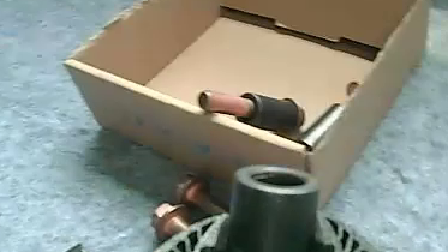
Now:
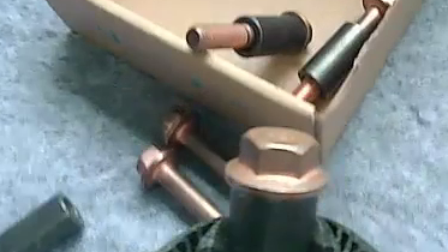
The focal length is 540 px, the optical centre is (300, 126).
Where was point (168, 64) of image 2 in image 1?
[182, 135]
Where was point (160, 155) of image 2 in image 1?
[172, 208]
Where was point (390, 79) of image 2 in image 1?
[375, 150]
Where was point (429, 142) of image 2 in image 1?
[412, 195]
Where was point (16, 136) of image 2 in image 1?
[45, 208]
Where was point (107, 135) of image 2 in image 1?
[127, 203]
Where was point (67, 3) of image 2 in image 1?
[101, 92]
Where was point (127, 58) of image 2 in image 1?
[149, 141]
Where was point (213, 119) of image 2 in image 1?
[220, 186]
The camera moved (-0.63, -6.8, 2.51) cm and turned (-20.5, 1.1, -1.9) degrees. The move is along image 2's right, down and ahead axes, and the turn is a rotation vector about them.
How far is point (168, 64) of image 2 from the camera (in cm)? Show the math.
Same point in image 1: (182, 135)
Lens distortion: small
Without the rotation = (182, 135) rotated by (20.5, -1.1, 1.9) degrees = (166, -71)
Disparity in y = -71 - 64 = -135 px
Pixels from centre = -71 - 126 = -197 px
Depth = (focal length * move down - pixels from centre * move ahead) / disparity = (540 * (-6.8) - (-197) * 2.51) / (-135) = (-3672 - (-494.47)) / (-135) = -3177.53 / (-135) = 23.5 cm
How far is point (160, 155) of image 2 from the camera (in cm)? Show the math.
Same point in image 1: (172, 208)
Lens distortion: small
Without the rotation = (172, 208) rotated by (20.5, -1.1, 1.9) degrees = (160, 8)
Disparity in y = 8 - 155 = -147 px
Pixels from centre = 8 - 126 = -118 px
Depth = (focal length * move down - pixels from centre * move ahead) / disparity = (540 * (-6.8) - (-118) * 2.51) / (-147) = (-3672 - (-296.18)) / (-147) = -3375.82 / (-147) = 23.0 cm
